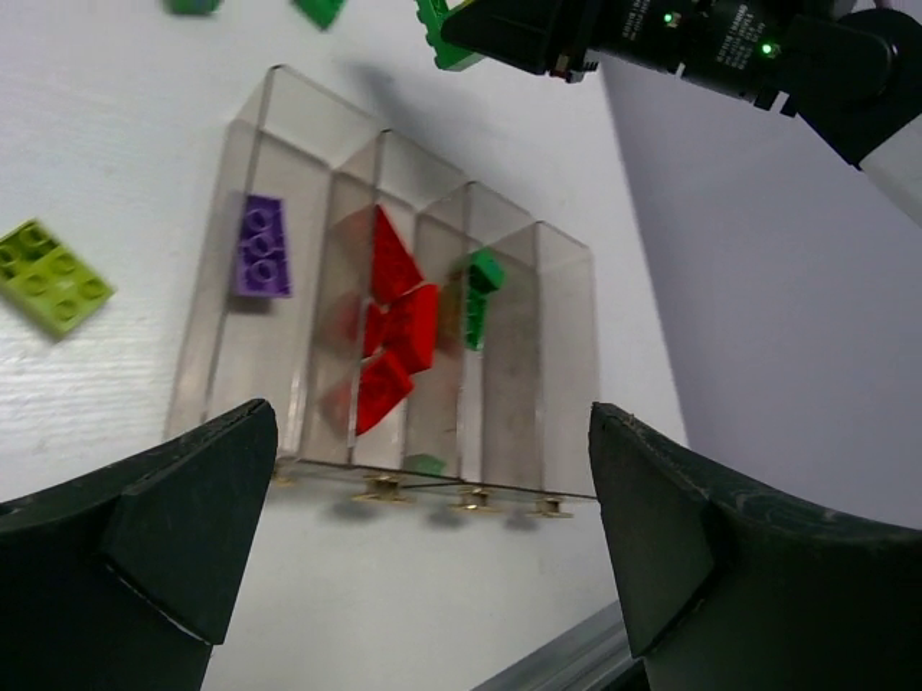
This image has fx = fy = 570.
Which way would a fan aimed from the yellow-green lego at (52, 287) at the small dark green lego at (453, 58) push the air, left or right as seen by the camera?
right
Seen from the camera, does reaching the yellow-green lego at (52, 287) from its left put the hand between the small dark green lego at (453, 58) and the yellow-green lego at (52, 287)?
no
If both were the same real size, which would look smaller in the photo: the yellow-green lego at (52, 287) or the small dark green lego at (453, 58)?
the small dark green lego
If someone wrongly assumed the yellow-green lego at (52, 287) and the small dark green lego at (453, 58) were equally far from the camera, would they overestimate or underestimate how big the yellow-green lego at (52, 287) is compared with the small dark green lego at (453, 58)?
overestimate
